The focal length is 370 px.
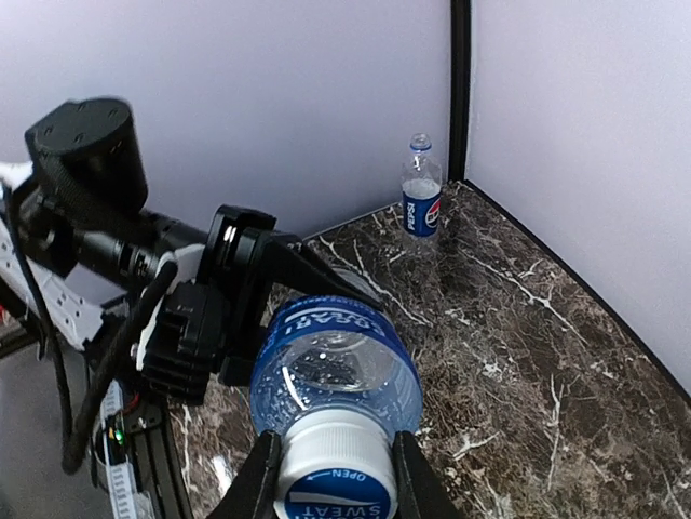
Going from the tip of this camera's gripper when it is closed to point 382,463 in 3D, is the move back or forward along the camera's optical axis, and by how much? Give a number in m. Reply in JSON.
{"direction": "back", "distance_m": 0.017}

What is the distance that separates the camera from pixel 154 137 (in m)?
0.529

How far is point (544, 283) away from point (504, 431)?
0.277m

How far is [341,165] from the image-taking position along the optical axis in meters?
0.718

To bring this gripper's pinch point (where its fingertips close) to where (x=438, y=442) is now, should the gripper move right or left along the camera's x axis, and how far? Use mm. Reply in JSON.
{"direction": "right", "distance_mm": 133}

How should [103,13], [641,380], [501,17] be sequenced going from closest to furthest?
[103,13]
[641,380]
[501,17]

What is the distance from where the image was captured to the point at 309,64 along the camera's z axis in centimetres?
55.7

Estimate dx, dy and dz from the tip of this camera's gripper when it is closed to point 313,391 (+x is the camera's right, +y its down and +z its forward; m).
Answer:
(-0.007, -0.013, 0.010)

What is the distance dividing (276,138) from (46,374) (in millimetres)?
647

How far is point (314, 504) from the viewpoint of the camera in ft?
0.243

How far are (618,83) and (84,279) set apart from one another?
96.8 centimetres

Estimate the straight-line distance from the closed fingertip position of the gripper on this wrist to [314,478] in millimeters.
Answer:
21

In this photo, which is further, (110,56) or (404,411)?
(110,56)

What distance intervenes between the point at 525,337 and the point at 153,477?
0.586m

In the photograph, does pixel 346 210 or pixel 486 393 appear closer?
pixel 486 393

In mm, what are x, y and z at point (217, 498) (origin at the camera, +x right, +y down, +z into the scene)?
(-154, 312, 399)

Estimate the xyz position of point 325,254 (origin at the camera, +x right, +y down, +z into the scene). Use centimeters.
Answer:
(-1.8, -1.0, 68.7)

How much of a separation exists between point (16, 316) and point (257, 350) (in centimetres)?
69.6

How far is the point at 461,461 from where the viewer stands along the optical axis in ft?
1.314

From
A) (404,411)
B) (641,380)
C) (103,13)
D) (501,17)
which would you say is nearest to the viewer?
(404,411)

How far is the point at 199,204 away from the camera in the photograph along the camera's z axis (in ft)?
2.105

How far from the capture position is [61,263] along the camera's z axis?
0.207 metres

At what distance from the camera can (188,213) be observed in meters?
0.641

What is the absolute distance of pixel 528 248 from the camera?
2.064 feet

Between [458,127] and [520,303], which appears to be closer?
[520,303]

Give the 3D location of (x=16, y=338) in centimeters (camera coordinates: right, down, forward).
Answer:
(-72.1, 17.8, 60.8)

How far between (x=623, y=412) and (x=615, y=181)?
34.3cm
